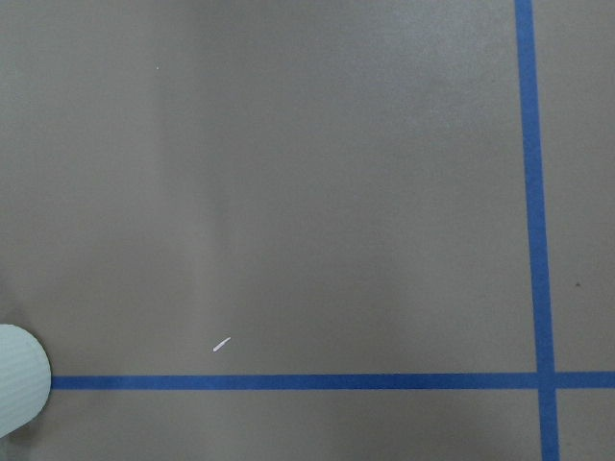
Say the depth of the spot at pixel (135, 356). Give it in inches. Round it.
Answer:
Depth: 12 in.
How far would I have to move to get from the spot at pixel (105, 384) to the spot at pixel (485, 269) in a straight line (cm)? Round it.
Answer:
I get 27 cm.
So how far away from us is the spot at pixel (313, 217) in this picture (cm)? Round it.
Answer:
29 cm, roughly.
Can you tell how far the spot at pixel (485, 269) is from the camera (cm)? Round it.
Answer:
I'd say 27 cm.
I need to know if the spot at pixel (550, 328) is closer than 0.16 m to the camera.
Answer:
No.
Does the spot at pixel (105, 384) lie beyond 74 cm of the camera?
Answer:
No.
